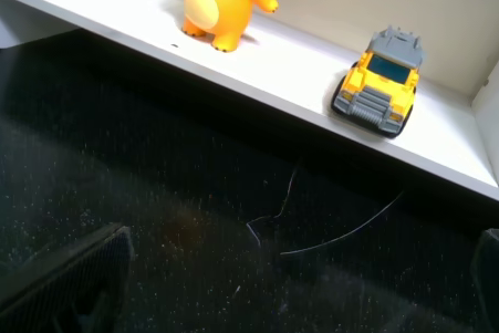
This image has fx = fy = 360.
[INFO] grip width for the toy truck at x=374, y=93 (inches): 2
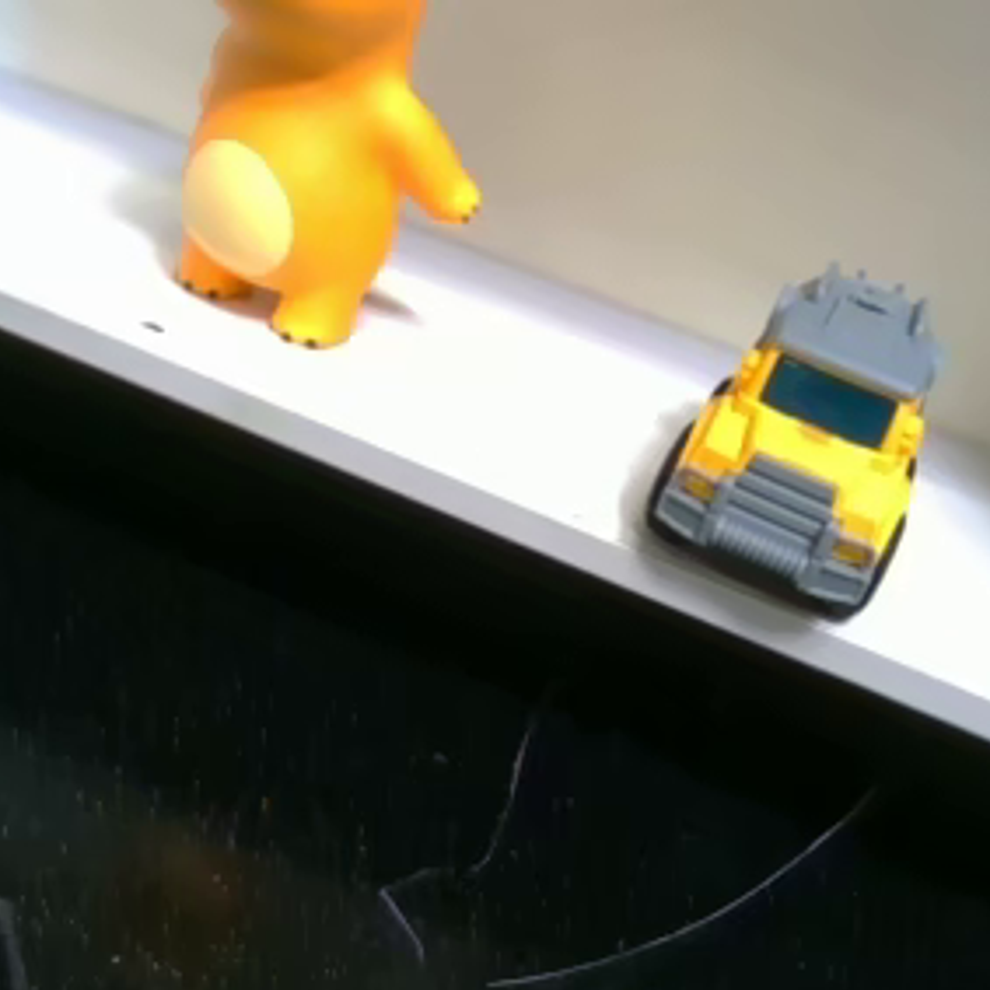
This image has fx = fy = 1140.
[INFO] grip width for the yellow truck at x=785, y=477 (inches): 2
